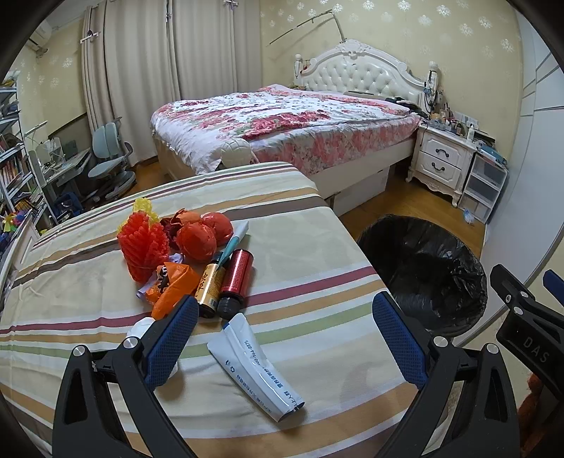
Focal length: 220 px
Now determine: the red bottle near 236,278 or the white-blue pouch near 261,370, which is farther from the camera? The red bottle.
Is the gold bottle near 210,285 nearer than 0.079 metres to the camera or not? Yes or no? No.
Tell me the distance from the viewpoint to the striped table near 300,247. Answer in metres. 0.256 metres.
